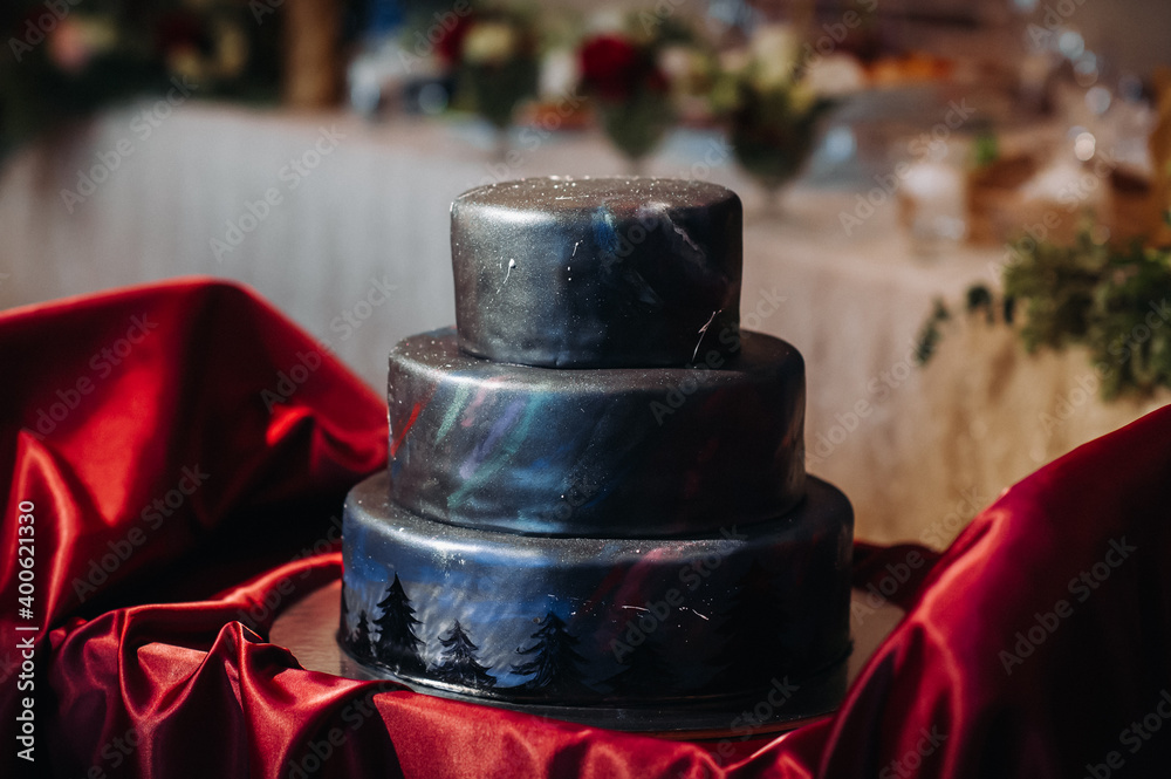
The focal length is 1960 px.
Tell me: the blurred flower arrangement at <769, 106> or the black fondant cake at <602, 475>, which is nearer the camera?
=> The black fondant cake
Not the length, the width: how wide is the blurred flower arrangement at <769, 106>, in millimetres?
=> 132 mm
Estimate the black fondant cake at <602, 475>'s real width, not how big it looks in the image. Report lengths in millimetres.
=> 262 mm
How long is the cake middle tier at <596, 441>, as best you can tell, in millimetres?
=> 232 mm
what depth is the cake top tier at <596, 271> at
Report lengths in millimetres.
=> 1092 mm
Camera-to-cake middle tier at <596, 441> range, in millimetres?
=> 1087 mm
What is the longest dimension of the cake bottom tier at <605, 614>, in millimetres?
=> 286 mm
